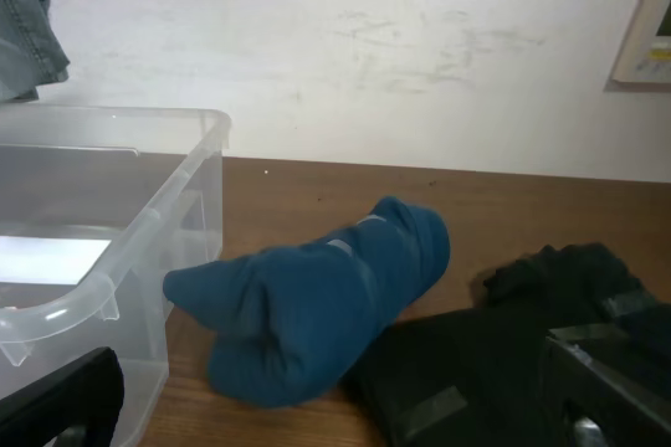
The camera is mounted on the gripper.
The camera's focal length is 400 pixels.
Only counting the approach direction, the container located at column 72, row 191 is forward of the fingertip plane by 32.8 cm.
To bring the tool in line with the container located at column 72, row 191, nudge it left.
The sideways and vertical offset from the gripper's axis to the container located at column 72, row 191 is 25.9 cm left and 7.7 cm down.
